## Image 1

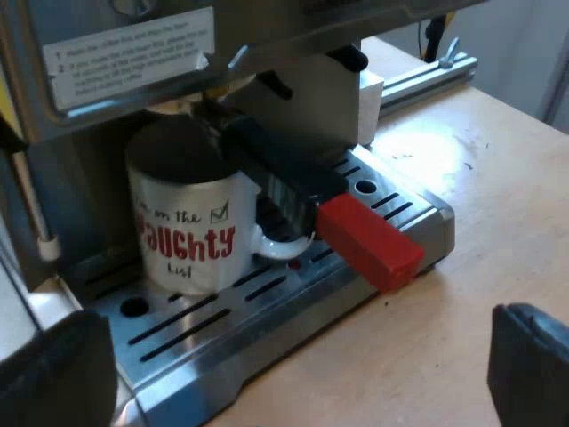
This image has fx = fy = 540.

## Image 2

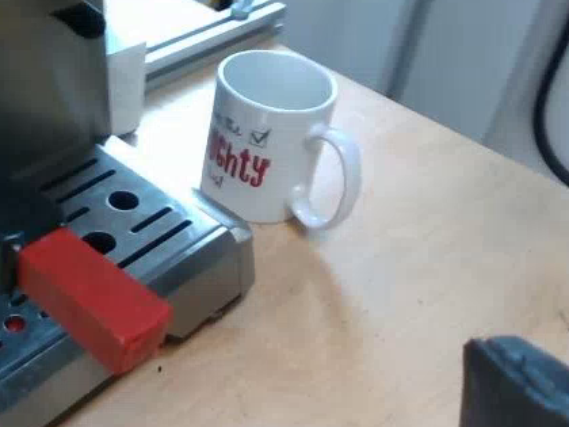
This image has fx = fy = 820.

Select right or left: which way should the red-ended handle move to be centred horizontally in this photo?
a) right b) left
a)
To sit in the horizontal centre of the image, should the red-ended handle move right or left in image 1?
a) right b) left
b)
